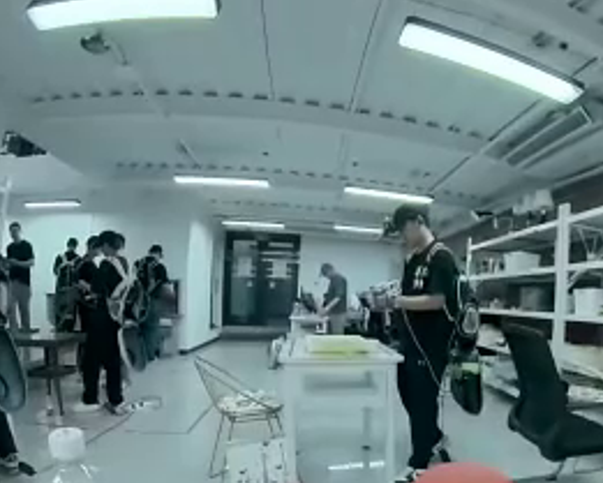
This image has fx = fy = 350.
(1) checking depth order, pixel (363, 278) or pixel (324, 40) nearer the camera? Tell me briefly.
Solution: Pixel (324, 40), I think.
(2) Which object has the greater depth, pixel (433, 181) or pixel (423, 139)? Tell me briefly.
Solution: Pixel (433, 181), I'd say.
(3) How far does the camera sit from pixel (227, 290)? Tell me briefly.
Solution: Pixel (227, 290) sits about 6.01 m away.
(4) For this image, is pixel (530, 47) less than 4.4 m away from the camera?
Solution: yes
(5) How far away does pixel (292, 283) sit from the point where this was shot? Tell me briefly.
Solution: 5.82 m.
